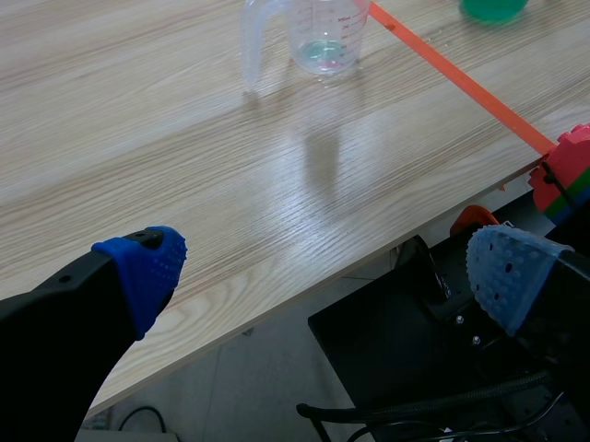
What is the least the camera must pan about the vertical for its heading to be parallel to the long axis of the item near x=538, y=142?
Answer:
26 deg
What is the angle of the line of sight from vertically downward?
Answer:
31 deg
